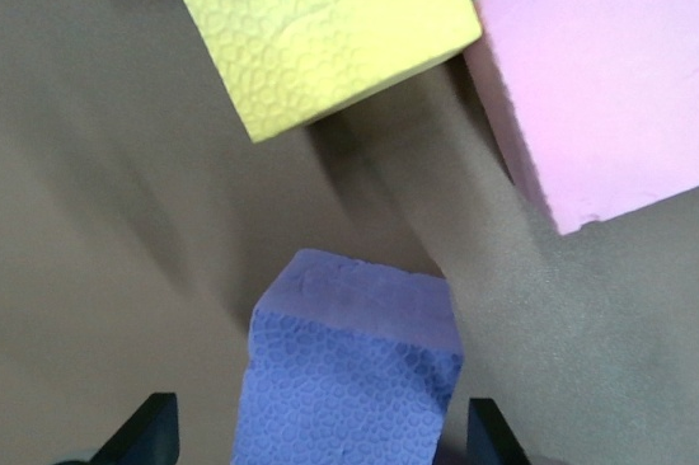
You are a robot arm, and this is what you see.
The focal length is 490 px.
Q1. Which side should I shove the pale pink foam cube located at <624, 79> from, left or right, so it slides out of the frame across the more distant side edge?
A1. right

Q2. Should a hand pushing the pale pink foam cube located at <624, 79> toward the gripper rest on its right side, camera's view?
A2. yes

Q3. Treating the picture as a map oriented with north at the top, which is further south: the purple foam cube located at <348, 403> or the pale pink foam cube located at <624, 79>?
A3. the purple foam cube

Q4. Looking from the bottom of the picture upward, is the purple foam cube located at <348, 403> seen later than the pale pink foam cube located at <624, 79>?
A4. no

